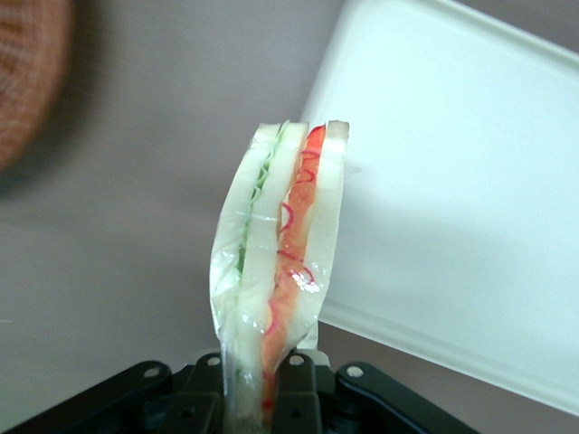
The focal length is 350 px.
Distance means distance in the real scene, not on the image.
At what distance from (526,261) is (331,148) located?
24.6 centimetres

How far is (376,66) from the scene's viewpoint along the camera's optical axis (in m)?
0.26

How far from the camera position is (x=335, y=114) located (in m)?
0.27

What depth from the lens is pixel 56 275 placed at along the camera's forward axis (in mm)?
325

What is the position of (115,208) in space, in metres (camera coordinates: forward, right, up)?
(0.303, -0.153, 0.012)

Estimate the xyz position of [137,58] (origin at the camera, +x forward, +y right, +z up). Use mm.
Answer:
(268, -119, 126)

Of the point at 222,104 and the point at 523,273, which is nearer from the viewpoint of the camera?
the point at 222,104

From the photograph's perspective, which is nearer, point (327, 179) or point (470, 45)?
point (327, 179)

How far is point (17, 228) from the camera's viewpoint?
1.025 feet

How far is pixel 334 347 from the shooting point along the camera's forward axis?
332mm

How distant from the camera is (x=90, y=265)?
1.050 feet

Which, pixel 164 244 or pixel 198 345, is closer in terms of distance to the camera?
pixel 164 244

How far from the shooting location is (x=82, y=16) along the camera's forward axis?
10.24 inches

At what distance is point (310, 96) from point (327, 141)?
0.447 feet

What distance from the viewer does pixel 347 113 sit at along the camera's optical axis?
0.895 feet

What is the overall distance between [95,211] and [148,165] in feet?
0.21

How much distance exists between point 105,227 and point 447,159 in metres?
0.29

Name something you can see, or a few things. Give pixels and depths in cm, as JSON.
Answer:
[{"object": "cream tray", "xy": [453, 180], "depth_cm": 28.3}, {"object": "basket", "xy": [32, 72], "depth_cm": 26.2}, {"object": "brown table", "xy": [136, 226], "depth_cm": 30.7}, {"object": "sandwich", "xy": [280, 262], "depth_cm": 12.1}]
